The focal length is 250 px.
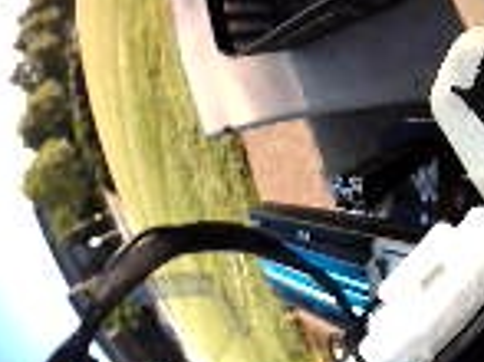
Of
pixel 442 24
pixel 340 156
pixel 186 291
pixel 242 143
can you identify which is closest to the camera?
pixel 442 24

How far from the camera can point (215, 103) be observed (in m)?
0.759

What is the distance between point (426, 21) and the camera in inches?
9.96

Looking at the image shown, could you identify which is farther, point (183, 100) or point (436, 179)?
point (183, 100)

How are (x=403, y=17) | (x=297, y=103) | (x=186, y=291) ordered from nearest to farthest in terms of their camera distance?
(x=403, y=17)
(x=297, y=103)
(x=186, y=291)

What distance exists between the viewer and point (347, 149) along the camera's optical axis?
101.5 cm

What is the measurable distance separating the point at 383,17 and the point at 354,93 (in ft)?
0.441

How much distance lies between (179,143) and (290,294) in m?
2.380

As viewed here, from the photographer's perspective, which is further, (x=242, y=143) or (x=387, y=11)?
(x=242, y=143)

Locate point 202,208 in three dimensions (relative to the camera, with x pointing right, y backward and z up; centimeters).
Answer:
(-42.7, -269.5, -29.0)

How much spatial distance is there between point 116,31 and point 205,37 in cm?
372.2

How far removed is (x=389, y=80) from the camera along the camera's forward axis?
33.1 centimetres

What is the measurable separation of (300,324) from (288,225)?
1.953m

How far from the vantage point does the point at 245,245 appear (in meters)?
0.215

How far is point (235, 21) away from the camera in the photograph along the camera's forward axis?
0.422 m

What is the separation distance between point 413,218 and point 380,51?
0.417 m

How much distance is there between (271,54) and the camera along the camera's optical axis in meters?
0.512

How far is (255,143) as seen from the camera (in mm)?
1567

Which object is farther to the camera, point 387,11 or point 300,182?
point 300,182

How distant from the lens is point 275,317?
7.140 ft

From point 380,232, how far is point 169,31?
237.6 centimetres

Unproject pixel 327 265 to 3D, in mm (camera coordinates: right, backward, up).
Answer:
(109, -298, -108)

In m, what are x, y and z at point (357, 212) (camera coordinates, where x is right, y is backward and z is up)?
(0.143, -0.288, -0.037)
